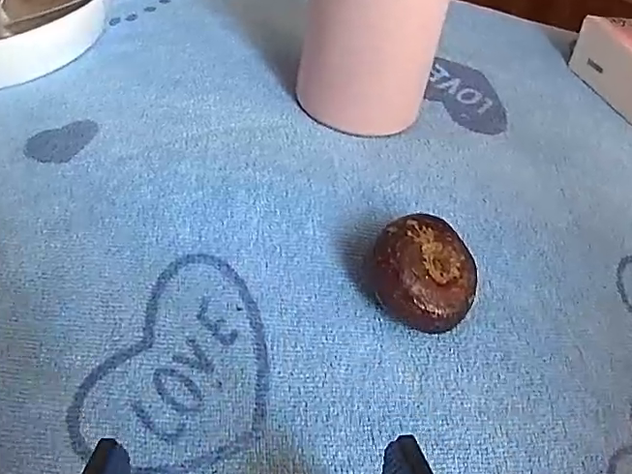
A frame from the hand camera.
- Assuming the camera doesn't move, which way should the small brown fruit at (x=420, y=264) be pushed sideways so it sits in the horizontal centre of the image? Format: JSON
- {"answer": "left"}
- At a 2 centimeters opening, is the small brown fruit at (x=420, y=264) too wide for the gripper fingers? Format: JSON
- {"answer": true}
